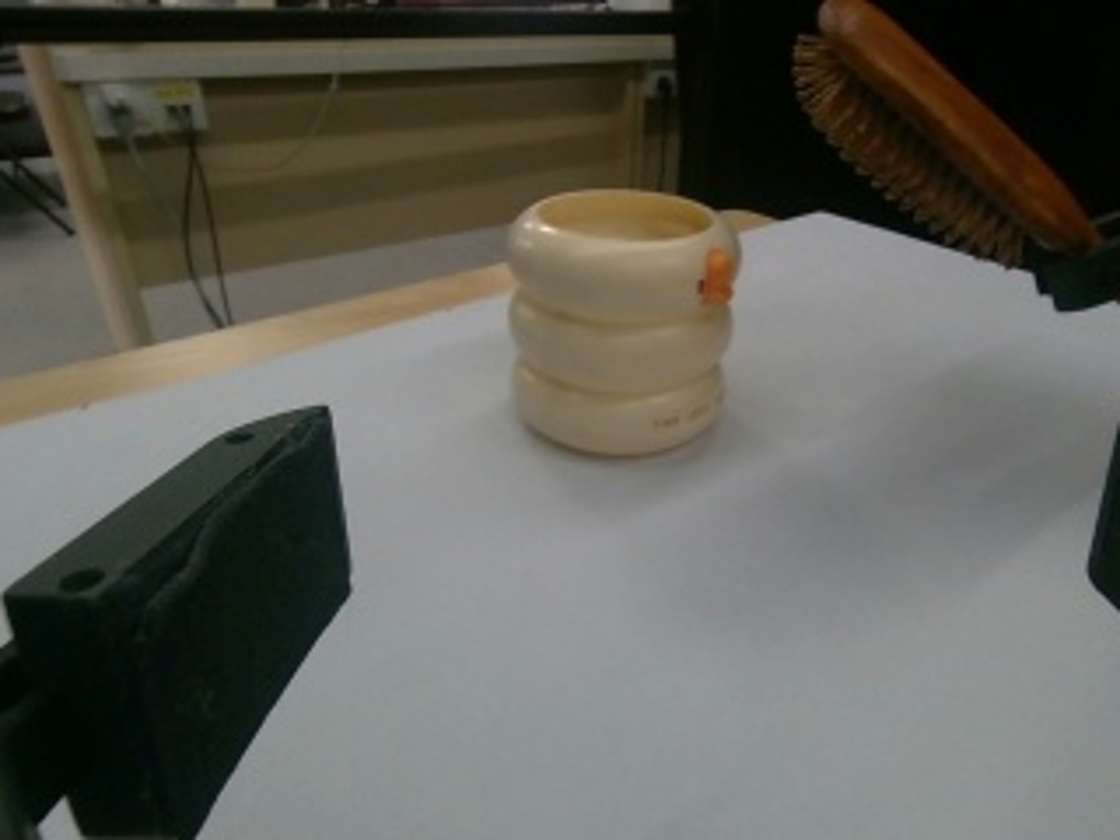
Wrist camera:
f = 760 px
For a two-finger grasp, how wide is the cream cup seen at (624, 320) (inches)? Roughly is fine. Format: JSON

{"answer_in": 4}

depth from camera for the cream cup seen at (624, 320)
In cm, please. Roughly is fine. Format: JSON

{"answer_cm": 31}

